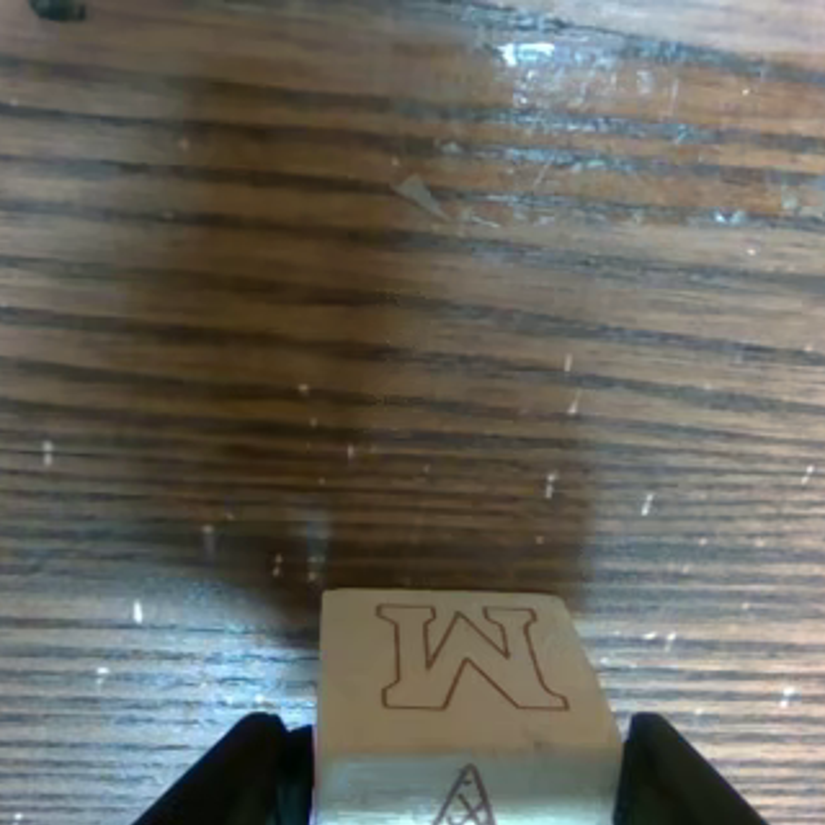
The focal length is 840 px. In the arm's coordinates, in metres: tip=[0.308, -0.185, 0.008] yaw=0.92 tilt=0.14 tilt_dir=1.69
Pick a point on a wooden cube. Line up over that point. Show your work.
Wooden cube: pixel (467, 736)
Where the gripper would land: (425, 762)
Error right in the picture ≈ 0.003 m
Error up in the picture ≈ 0.012 m
Picture right, in the arm's axes = (cos(yaw), sin(yaw)) = (cos(0.92), sin(0.92)) = (0.606, 0.796)
Picture up, in the arm's axes = (-sin(yaw), cos(yaw)) = (-0.796, 0.606)
Move = error right · picture right + error up · picture up = 0.003 · (0.606, 0.796) + 0.012 · (-0.796, 0.606) = (-0.008, 0.010) m
Target = tip + move = (0.308, -0.185) + (-0.008, 0.010) = (0.300, -0.175) m
Length of the move = √((-0.008)² + 0.010²) = 0.013 m
Already lined up (within 0.02 m)? 0.013 < 0.02, so yes
